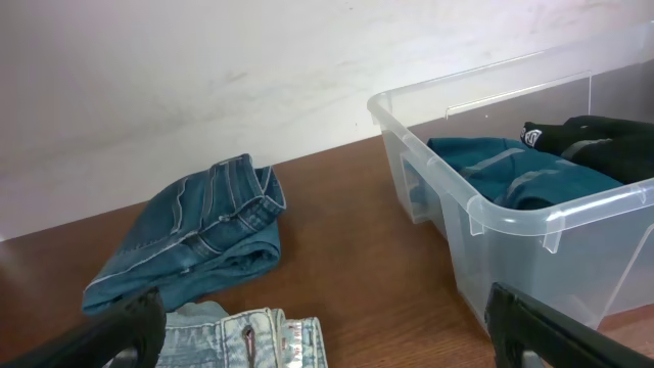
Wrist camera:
**Sideways adjustment for the dark jeans located at [194, 240]?
Options: left: 14.4 cm | right: 14.4 cm**
left: 14.4 cm

**Tell me whether the jaws would still fall short of the dark jeans located at [194, 240] once pushed 10 cm along their axis.
Options: No | Yes**
Yes

